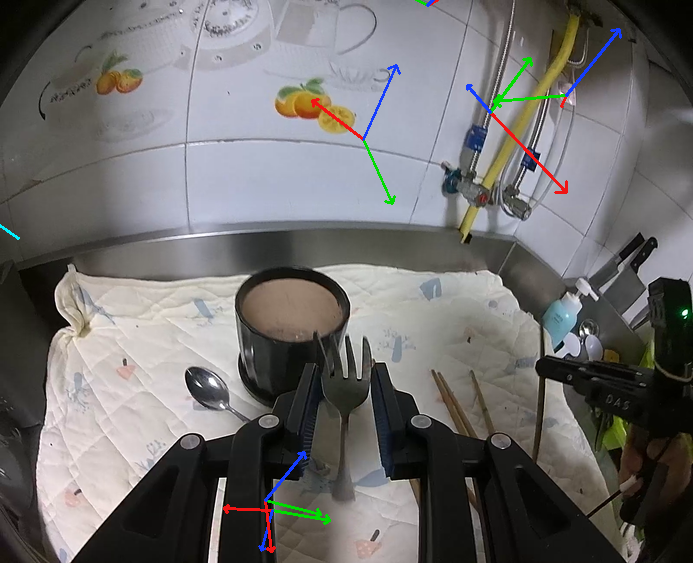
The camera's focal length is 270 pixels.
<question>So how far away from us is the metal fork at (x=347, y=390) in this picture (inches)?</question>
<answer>Roughly 4.8 inches</answer>
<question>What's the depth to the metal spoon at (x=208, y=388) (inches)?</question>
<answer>Roughly 9.8 inches</answer>
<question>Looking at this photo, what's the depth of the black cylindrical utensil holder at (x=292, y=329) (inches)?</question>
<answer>Roughly 10.8 inches</answer>
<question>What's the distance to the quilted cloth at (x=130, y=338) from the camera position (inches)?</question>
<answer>Roughly 10.5 inches</answer>
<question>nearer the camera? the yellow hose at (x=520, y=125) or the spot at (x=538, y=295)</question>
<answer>The yellow hose at (x=520, y=125)</answer>
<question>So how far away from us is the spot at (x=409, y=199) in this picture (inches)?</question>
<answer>Roughly 15.3 inches</answer>
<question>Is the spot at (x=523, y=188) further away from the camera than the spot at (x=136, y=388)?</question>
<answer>Yes</answer>
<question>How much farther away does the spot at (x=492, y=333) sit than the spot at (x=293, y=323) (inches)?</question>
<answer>Roughly 5.6 inches</answer>
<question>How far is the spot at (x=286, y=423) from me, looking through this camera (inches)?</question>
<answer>Roughly 3.2 inches</answer>
